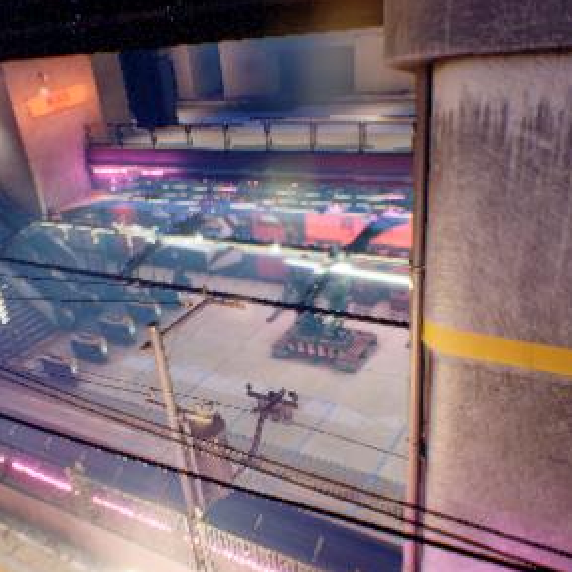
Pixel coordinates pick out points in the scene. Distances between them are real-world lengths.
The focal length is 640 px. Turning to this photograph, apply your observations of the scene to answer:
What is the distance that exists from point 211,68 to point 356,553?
50.3m

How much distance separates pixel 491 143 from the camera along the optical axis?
256 inches

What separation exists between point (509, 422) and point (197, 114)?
4927cm

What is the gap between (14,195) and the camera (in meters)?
37.3

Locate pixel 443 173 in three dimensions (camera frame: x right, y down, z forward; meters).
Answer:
(1.56, -1.08, 6.88)

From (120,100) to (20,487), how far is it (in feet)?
127

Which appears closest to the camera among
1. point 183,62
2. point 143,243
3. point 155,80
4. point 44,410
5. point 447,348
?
point 447,348

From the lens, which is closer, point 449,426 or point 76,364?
point 449,426

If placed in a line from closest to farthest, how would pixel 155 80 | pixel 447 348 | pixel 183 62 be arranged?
pixel 447 348
pixel 155 80
pixel 183 62

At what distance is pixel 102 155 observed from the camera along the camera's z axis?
126 feet

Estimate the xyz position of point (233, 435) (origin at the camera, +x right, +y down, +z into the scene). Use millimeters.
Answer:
(-2073, 5815, 23749)

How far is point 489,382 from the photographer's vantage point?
7566 millimetres

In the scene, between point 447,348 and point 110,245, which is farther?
point 110,245

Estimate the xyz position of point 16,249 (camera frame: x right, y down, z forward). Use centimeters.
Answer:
(-1543, -200, 3539)

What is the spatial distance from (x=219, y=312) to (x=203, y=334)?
92.8 inches

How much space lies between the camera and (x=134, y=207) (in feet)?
127

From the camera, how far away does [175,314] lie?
110 ft

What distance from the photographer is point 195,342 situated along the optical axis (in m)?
30.7

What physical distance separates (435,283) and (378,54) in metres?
45.8

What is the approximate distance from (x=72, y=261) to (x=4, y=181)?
6377mm

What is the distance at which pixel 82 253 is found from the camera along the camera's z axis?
39685 mm

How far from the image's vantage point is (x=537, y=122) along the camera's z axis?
6251 mm

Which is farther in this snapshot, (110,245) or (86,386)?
(110,245)
